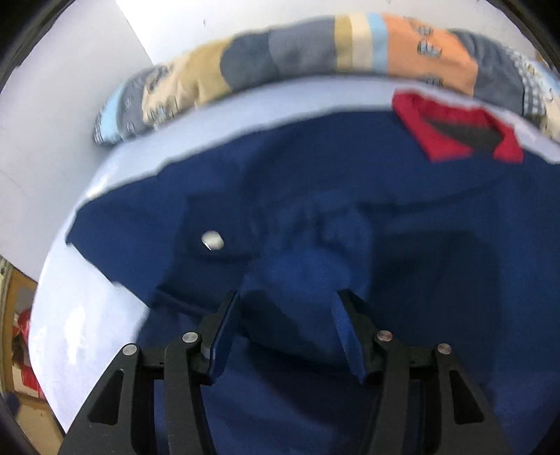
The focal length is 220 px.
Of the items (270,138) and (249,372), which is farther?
(270,138)

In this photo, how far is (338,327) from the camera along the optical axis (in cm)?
9.6

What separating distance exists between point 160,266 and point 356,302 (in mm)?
140

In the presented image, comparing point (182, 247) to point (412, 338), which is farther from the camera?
point (182, 247)

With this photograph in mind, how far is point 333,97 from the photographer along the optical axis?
244mm

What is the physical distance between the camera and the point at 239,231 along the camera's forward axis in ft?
0.48

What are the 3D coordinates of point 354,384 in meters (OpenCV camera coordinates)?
(0.036, 0.077, 0.089)

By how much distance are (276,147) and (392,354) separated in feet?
0.58

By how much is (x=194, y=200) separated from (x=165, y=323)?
0.339 ft

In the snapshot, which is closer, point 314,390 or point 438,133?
point 314,390

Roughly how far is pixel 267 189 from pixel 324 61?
0.978 feet

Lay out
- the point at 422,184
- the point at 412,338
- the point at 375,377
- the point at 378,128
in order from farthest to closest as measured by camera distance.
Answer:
the point at 378,128 → the point at 422,184 → the point at 412,338 → the point at 375,377

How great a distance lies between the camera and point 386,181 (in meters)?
0.14

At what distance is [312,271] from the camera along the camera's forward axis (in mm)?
120

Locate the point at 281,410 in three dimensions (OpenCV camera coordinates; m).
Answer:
(-0.002, 0.091, 0.087)

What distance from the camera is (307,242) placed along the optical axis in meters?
0.13

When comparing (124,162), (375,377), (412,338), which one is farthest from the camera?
(124,162)

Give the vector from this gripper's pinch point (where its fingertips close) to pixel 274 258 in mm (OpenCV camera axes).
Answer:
(-8, -23, 4)

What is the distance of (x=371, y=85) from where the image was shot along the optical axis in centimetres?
25.0

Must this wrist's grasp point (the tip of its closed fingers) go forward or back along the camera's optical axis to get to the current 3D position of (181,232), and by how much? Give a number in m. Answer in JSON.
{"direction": "forward", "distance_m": 0.030}

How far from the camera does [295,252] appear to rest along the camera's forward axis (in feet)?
0.43

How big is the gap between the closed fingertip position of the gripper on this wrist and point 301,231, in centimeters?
4.1

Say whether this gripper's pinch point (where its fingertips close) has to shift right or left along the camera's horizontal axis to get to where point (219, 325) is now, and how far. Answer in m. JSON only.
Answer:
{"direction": "left", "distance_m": 0.029}

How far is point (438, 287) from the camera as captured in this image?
0.323 ft

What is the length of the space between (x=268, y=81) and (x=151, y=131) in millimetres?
292

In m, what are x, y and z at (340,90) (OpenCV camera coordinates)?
(0.078, -0.207, 0.253)
